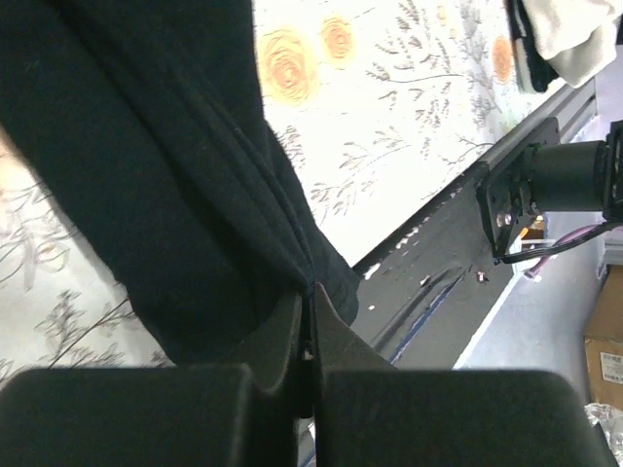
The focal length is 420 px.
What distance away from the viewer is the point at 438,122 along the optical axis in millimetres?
299

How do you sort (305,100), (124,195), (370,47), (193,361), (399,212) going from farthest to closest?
(399,212) → (370,47) → (305,100) → (193,361) → (124,195)

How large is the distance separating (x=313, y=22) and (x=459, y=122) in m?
0.159

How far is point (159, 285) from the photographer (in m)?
0.154

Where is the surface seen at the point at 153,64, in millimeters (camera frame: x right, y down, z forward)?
(-55, -59, 145)

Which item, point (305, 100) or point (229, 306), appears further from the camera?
point (305, 100)

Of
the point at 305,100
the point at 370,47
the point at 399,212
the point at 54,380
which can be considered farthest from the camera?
the point at 399,212

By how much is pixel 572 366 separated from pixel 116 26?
0.649 metres

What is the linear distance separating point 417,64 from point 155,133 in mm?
194

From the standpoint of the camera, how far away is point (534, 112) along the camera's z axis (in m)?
0.436

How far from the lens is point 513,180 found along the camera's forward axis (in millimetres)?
371

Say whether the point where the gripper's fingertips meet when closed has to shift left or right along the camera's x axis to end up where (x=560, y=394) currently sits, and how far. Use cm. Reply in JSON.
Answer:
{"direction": "right", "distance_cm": 2.1}

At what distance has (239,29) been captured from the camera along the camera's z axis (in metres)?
0.172

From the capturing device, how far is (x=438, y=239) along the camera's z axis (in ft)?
0.985

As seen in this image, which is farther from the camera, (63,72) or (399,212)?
(399,212)

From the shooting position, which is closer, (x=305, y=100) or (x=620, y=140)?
(x=305, y=100)

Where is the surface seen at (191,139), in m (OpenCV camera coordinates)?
(-0.044, -0.035, 0.155)

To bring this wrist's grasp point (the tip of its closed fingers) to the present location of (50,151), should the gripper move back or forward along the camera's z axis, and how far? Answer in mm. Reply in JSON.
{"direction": "back", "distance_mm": 19}

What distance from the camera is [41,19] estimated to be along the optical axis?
128mm

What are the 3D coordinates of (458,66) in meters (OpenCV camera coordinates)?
(0.112, -0.127, 0.317)

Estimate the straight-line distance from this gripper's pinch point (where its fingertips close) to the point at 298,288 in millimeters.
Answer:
11

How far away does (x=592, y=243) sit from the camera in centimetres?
61.4

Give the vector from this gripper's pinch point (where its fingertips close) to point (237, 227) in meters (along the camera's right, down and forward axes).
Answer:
(-0.028, -0.023, 0.017)

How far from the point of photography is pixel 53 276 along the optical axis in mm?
134

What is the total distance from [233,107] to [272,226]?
5.2 centimetres

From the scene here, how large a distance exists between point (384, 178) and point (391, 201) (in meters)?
0.016

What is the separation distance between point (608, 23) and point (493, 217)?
22.8cm
